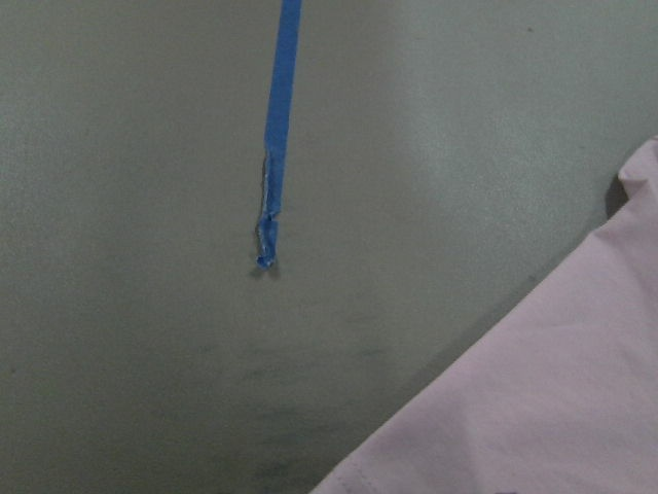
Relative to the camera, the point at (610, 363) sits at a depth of 7.0 in.
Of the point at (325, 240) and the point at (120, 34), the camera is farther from the point at (120, 34).
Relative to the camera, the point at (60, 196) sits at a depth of 7.6 in.
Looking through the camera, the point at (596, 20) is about 9.7 in away.
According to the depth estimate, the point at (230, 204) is 7.7 in from the camera.
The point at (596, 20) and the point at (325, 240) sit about 7.5 in from each other.
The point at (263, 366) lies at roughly 6.7 in from the camera.
